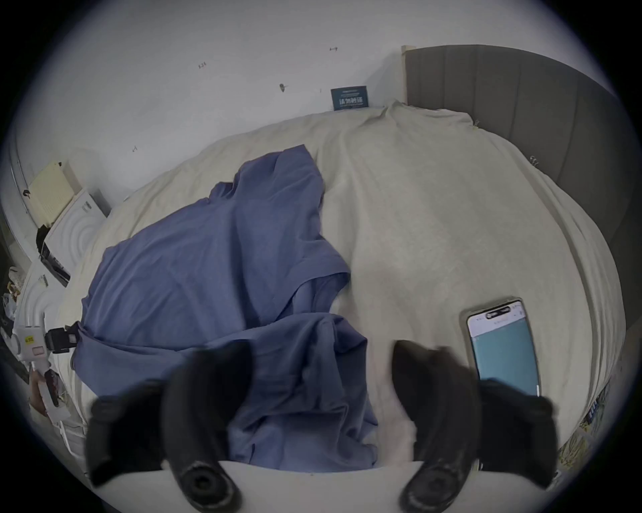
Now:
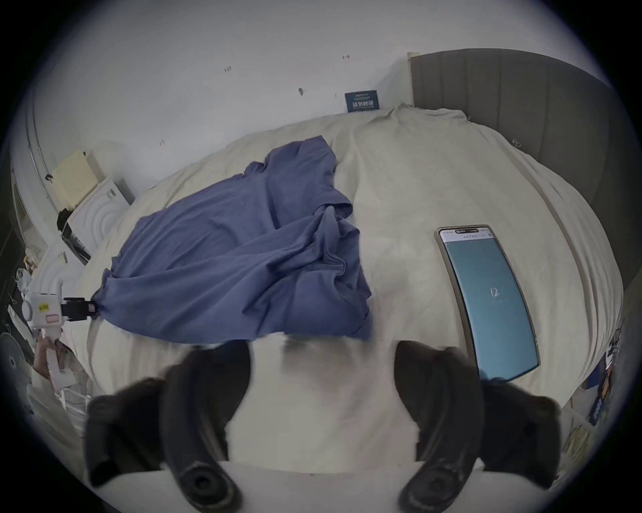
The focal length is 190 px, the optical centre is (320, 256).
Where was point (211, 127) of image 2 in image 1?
[184, 130]
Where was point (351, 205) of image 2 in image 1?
[349, 272]
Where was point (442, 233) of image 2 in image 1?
[471, 322]
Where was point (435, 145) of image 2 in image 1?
[447, 161]
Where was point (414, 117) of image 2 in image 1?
[412, 119]
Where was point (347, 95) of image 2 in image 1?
[333, 91]
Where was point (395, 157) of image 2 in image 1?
[402, 180]
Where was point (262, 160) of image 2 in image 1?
[231, 179]
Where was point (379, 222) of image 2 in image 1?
[389, 305]
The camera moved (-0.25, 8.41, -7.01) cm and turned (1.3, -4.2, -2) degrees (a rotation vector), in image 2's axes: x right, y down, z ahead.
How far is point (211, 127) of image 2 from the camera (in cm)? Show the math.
Match in image 1: (184, 130)
Lens distortion: too large to triangulate
Depth by eye ≈ 82.9 cm
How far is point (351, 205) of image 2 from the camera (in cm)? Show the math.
Match in image 1: (349, 272)
Lens distortion: small
Without the rotation = (349, 272) rotated by (-1.3, 4.2, 2) degrees = (363, 278)
Parallax in y = 278 − 205 = 73 px
Pixels from centre = 278 − 256 = 22 px
Depth = (focal length × move down − pixels from centre × move ahead) ÷ parallax = (190 × 8.41 − 22 × (-7.01)) ÷ 73 = (1597.9 − (-154.22)) ÷ 73 = 1752.12 ÷ 73 = 24.0 cm
